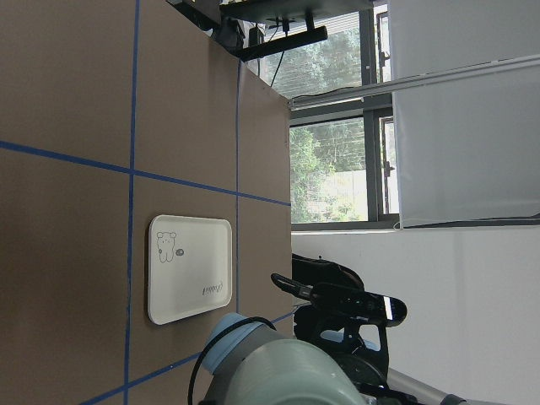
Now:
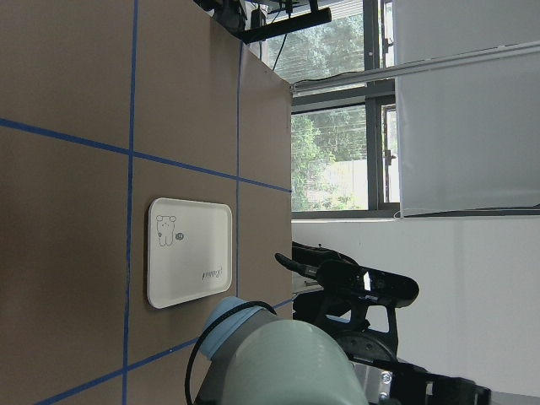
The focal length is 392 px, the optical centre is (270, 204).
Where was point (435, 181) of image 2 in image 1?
[434, 192]
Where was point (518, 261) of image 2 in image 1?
[518, 272]
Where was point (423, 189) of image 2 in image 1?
[422, 200]
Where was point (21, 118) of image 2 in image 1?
[25, 141]
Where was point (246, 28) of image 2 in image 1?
[244, 46]
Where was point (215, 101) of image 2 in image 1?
[214, 118]
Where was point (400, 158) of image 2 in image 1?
[398, 170]
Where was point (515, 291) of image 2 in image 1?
[516, 301]
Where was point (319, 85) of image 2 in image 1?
[317, 100]
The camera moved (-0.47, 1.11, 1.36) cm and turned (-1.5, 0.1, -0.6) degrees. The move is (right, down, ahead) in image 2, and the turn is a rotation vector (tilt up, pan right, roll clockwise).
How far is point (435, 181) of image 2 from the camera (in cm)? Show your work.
Match in image 1: (434, 192)
Lens distortion: small
With the camera's turn undone = (434, 192) rotated by (1.5, -0.1, 0.6) degrees = (434, 183)
Disparity in y = 183 - 181 = 2 px, too small to triangulate
Depth by eye ≈ 237.6 cm
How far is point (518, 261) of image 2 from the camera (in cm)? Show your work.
Match in image 1: (518, 272)
Lens distortion: small
With the camera's turn undone = (518, 272) rotated by (1.5, -0.1, 0.6) degrees = (515, 264)
Disparity in x = 515 - 518 = -3 px, too small to triangulate
Depth by eye ≈ 206.0 cm
